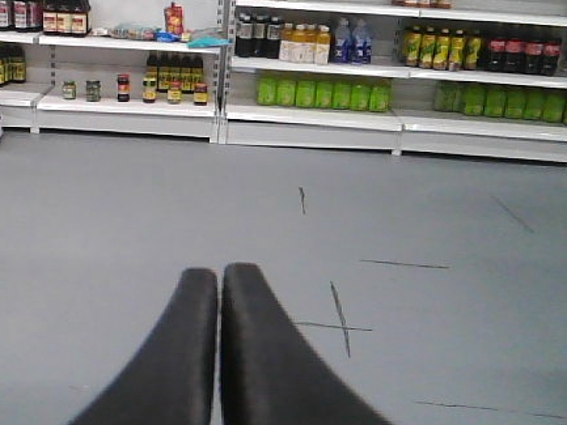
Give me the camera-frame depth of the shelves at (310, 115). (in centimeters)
That's 327 cm.

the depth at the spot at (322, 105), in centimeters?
That's 337 cm.

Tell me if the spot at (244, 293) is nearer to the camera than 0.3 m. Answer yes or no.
yes

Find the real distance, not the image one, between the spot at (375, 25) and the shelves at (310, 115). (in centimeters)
Best guess: 62 cm.

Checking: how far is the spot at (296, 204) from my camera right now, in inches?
102 in from the camera.

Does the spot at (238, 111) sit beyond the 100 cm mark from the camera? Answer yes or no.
yes

